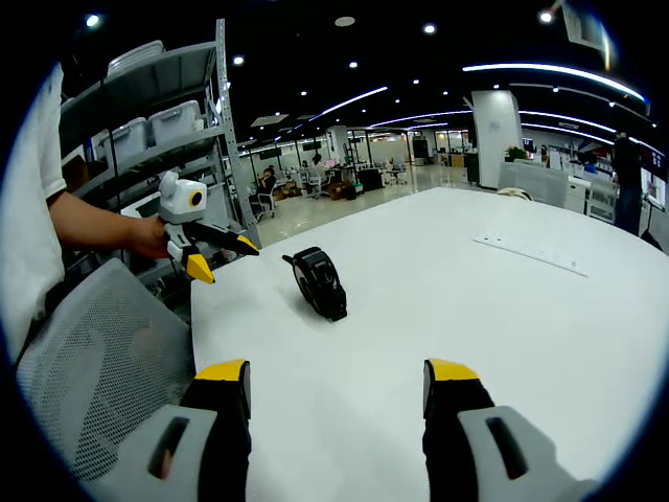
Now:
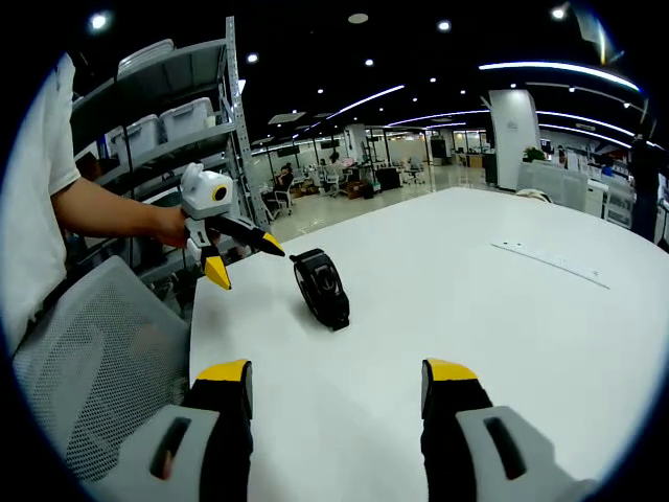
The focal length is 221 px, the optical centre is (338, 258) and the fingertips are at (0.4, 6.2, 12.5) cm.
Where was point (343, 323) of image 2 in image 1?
[341, 314]
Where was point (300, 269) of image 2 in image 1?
[300, 265]
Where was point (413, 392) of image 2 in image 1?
[412, 390]
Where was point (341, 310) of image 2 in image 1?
[339, 302]
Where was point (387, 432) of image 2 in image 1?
[384, 428]
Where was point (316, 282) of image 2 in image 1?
[316, 277]
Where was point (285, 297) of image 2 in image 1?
[284, 293]
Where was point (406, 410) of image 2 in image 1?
[402, 406]
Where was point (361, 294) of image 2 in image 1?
[354, 291]
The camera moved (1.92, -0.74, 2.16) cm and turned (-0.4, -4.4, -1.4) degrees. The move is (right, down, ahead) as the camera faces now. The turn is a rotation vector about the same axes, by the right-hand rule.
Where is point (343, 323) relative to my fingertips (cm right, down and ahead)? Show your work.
In image 1: (341, 314)
Lens distortion: small
Corrected for the turn = (341, 314) rotated by (0.4, 4.4, 1.4) degrees = (357, 313)
Parallax in x = 357 - 343 = 14 px
Pixels from centre = 357 - 338 = 19 px
Depth = (focal length * move right - pixels from centre * move ahead) / parallax = (221 * 1.92 - 19 * 2.16) / 14 = (424.32 - 41.04) / 14 = 383.28 / 14 = 27.4 cm
Right of the camera ≈ 0.6 cm
Down from the camera ≈ 8.3 cm
From the fingertips = (right, down, depth) - fingertips = (0.6, 8.3, 27.4) - (0.4, 6.2, 12.5) = (0.2, 2.1, 14.9) cm
Between the fingers? no
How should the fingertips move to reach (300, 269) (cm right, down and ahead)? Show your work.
In image 1: (300, 265)
Lens distortion: small
Corrected for the turn = (300, 265) rotated by (0.4, 4.4, 1.4) degrees = (317, 263)
Parallax in x = 317 - 300 = 17 px
Pixels from centre = 317 - 338 = -21 px
Depth = (focal length * move right - pixels from centre * move ahead) / parallax = (221 * 1.92 - (-21) * 2.16) / 17 = (424.32 - (-45.36)) / 17 = 469.68 / 17 = 27.6 cm
Right of the camera = (x - centre x) * depth / focal length = (300 - 338) * 27.6 / 221 = -4.7 cm
Down from the camera = (y - centre y) * depth / focal length = (269 - 258) * 27.6 / 221 = 1.4 cm
From the fingertips = (right, down, depth) - fingertips = (-4.7, 1.4, 27.6) - (0.4, 6.2, 12.5) = (-5.1, -4.8, 15.1) cm
Between the fingers? no
